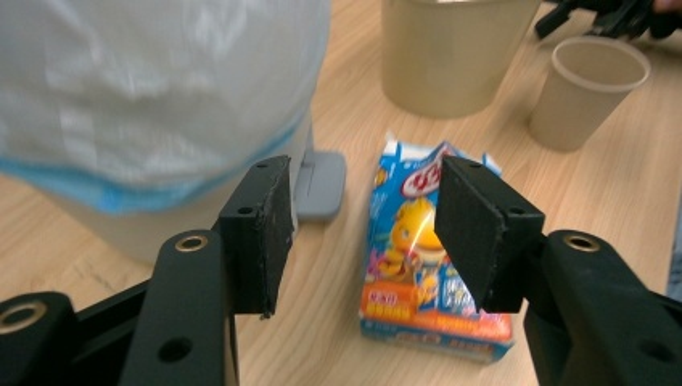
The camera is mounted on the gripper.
### Can you measure the paper cup at (587, 89) to the spot at pixel (425, 344)?
24cm.

### The spot at pixel (573, 114) is how far from the camera?
30cm.

### Please report the distance between the lens and the spot at pixel (401, 359).
24cm.

### Relative to the spot at pixel (425, 344), how far back does the paper cup at (587, 89) sit?
5cm.

### Estimate, in the real 3D scene, the distance from the spot at pixel (512, 151) to the spot at pixel (581, 113).
7cm.

